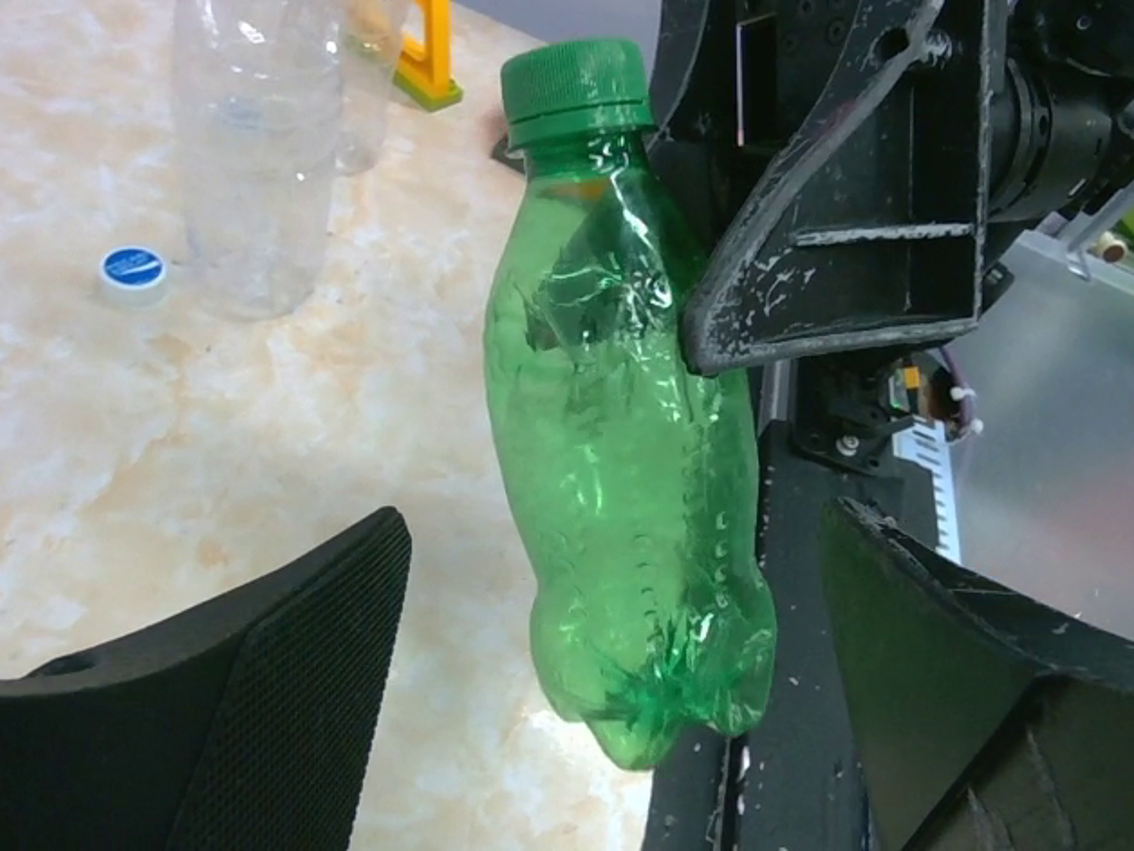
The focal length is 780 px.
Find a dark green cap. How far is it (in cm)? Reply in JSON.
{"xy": [573, 84], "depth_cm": 15.0}
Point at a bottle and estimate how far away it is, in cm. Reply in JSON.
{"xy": [622, 434], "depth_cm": 15.7}
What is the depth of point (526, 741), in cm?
32.7
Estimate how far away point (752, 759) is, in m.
0.353
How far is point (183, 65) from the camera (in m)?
0.303
